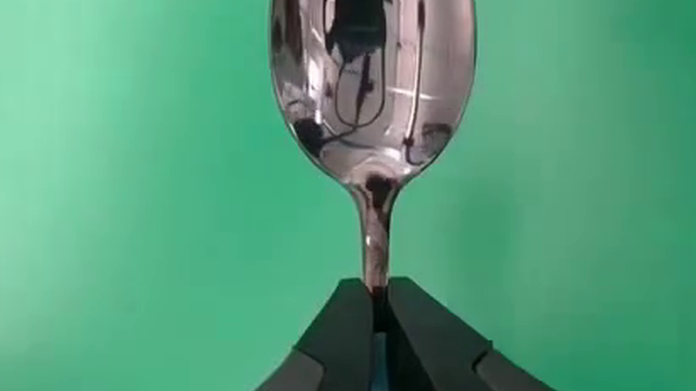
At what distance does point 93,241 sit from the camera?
0.239 m

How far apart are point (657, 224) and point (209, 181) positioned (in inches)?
6.45

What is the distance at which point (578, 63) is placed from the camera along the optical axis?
0.192 metres

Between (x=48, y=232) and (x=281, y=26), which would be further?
(x=48, y=232)

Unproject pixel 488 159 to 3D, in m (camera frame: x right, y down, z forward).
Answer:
(0.048, -0.012, 0.192)

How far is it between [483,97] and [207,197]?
115mm

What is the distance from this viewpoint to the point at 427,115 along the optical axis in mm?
100

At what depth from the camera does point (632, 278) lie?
0.166 meters

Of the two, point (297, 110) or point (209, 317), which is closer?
point (297, 110)

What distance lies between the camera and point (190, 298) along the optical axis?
0.703 feet

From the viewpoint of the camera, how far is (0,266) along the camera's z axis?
0.254 metres

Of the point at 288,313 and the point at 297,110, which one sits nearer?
the point at 297,110

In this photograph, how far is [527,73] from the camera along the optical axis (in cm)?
19.7

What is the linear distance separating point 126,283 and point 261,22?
127 millimetres

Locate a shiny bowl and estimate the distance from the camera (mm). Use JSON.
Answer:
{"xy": [371, 33], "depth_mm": 96}

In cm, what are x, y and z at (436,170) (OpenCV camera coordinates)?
(3.1, -0.9, 19.7)

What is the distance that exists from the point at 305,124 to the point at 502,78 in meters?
0.121

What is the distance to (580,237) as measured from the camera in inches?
6.88
